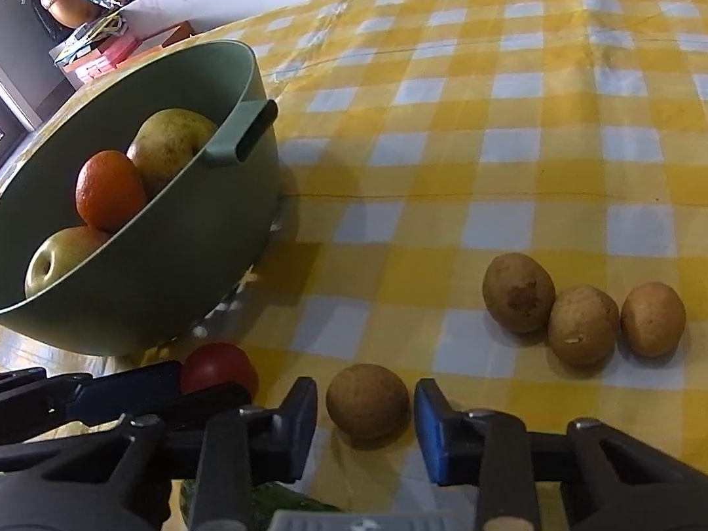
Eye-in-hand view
Prompt: Based on this photo, what's the distance between the yellow checked tablecloth located at (636, 128) and the brown longan located at (367, 402)? Give it in metres. A rough figure will do.
Response: 0.19 m

Prompt: how wide is the brown longan located at (367, 402), more than 0.05 m?
Response: no

Prompt: Report the depth value at the yellow checked tablecloth located at (636, 128). Give it in metres. A rough figure will do.
Response: 0.22 m

Prompt: What's the depth to the brown longan located at (367, 402)? Give it in metres. A rough figure will do.
Response: 0.16 m

